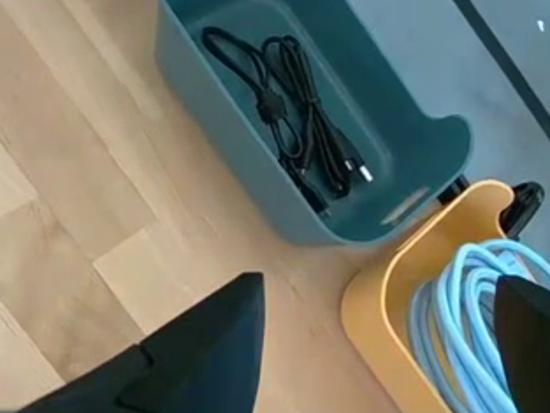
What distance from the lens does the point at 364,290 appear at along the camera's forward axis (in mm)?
338

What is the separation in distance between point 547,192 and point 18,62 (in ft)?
5.565

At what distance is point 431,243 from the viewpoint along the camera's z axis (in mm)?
420

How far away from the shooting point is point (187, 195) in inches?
14.66

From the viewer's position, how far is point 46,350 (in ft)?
1.052

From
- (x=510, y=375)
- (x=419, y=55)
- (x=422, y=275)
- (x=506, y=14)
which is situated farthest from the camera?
(x=506, y=14)

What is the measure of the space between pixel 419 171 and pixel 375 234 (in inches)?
3.55

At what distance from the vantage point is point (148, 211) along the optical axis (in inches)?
14.19

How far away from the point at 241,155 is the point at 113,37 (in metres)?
0.120

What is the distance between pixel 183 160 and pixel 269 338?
12.7 centimetres

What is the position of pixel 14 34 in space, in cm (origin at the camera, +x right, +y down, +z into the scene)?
(-15.5, -10.4, 35.8)

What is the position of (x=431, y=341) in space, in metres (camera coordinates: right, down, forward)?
(0.091, 0.079, 0.325)

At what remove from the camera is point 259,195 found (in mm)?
367

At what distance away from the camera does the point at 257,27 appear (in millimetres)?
418

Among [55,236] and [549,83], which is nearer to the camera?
[55,236]

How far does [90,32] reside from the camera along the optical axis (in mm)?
376

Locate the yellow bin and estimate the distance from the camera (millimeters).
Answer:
[413,310], 343 millimeters

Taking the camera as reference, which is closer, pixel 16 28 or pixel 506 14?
pixel 16 28
